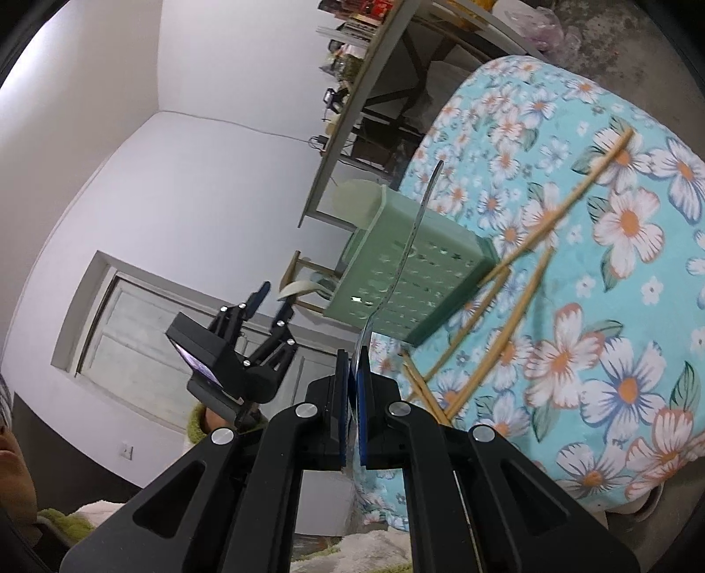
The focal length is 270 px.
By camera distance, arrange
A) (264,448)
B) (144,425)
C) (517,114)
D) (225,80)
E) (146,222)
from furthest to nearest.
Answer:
(225,80)
(146,222)
(144,425)
(517,114)
(264,448)

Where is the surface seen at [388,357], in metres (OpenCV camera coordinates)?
(0.066, 0.110, 0.441)

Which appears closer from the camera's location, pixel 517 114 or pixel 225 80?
pixel 517 114

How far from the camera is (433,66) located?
3.027 ft

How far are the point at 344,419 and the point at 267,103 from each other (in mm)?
2573

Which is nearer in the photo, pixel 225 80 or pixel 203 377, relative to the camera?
pixel 203 377

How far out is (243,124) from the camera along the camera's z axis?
2.098 metres

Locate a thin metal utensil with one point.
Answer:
[406, 251]

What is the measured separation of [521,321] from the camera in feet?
0.667

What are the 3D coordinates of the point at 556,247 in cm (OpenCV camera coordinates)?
(17.8, -3.8, 18.1)

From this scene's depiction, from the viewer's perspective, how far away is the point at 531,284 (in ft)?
0.664

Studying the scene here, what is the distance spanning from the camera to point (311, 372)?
177.3cm

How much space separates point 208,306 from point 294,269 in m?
0.611

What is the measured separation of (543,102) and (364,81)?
628mm

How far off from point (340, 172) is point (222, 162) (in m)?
0.995

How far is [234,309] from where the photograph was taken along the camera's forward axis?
335 millimetres

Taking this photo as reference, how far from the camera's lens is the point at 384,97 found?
1.426 meters

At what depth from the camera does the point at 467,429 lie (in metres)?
0.218
